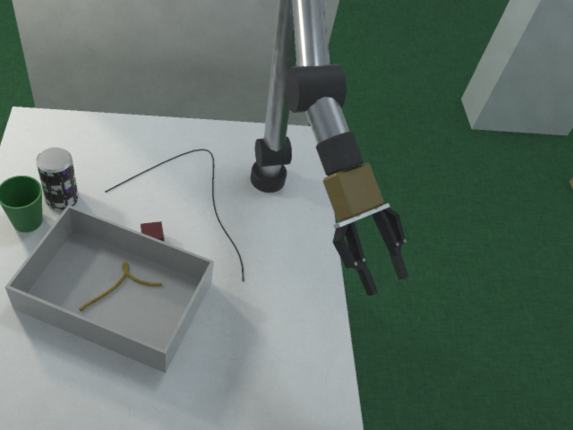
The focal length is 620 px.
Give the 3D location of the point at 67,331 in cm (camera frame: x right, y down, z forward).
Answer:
(-38.6, 20.6, 106.6)

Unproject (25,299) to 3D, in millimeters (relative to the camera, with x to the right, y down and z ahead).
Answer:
(-445, 144, 1027)

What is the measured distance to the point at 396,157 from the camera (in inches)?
108.57

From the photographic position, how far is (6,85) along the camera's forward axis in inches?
105.00

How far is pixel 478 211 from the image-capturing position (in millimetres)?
2628

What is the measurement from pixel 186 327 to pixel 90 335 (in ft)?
0.543

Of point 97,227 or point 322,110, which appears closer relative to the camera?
point 322,110

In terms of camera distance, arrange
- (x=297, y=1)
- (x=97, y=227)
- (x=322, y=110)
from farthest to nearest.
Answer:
(x=97, y=227) > (x=297, y=1) > (x=322, y=110)

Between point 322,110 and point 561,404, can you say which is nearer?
point 322,110

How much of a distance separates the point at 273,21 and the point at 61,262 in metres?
0.749

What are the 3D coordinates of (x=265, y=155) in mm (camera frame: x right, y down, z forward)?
(-43, -122, 1257)

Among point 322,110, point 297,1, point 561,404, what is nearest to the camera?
point 322,110

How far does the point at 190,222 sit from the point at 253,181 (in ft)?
0.560

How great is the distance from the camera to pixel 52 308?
1016 millimetres

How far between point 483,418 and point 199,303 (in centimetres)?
132.9

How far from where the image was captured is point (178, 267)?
116.5cm

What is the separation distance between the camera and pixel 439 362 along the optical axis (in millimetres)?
2157

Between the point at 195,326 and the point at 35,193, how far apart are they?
0.409m

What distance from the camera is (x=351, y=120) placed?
2864 mm

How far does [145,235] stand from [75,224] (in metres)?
0.157

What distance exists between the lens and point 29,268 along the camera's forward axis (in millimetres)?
1069

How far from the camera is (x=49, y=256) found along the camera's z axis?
1133mm

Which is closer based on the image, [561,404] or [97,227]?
[97,227]
